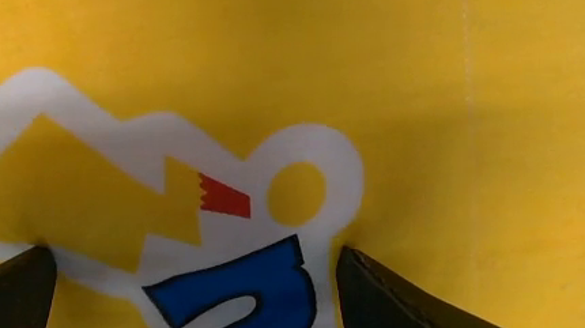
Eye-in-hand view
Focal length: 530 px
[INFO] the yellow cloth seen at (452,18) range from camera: 115 millimetres
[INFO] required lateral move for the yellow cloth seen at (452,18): right
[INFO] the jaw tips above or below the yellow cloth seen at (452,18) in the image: below
